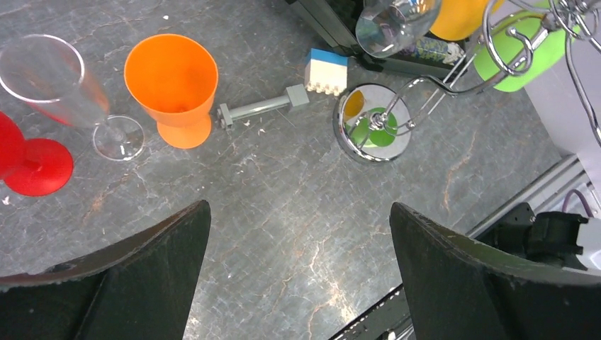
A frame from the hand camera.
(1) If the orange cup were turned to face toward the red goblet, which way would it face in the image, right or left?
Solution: Left
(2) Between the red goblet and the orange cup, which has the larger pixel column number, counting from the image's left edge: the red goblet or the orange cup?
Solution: The orange cup
